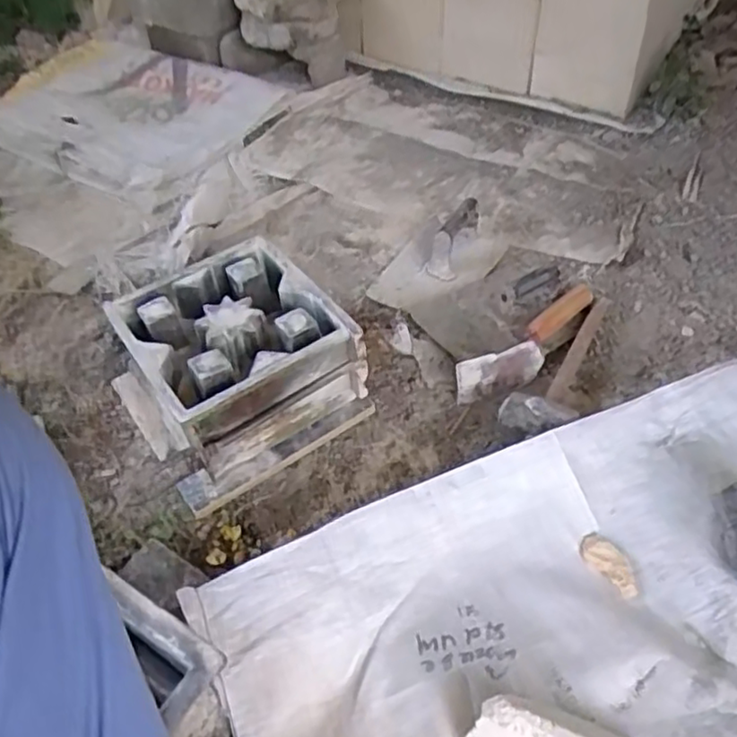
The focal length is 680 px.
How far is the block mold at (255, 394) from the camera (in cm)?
84.8
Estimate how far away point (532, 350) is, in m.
0.88
